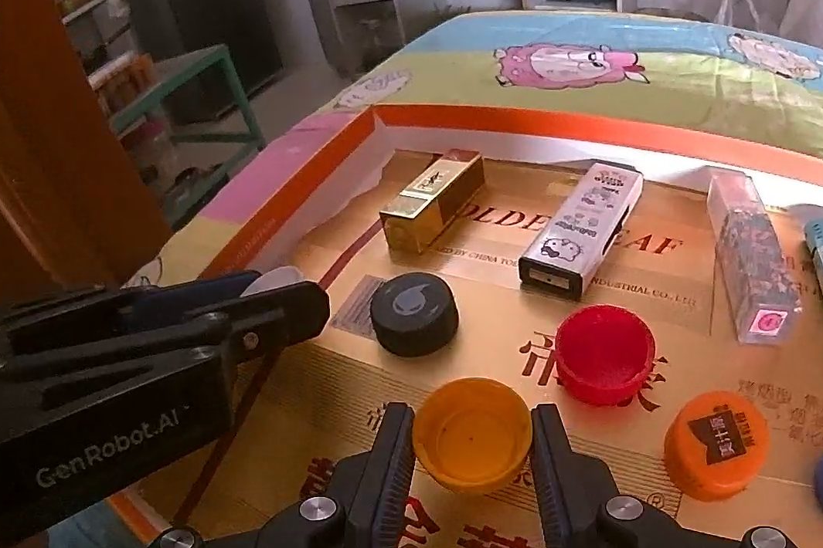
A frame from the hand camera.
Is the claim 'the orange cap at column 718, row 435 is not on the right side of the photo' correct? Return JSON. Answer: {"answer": "no"}
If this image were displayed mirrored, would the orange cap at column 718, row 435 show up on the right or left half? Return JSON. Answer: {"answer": "left"}
